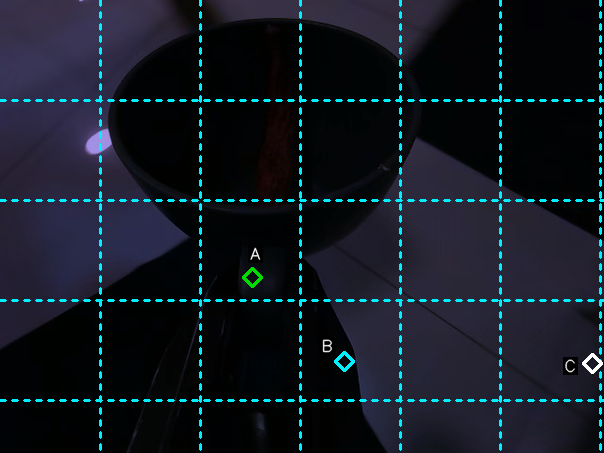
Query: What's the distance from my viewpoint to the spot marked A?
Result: 0.078 metres
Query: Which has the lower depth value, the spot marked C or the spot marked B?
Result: the spot marked B
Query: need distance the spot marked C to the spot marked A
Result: 0.945 metres
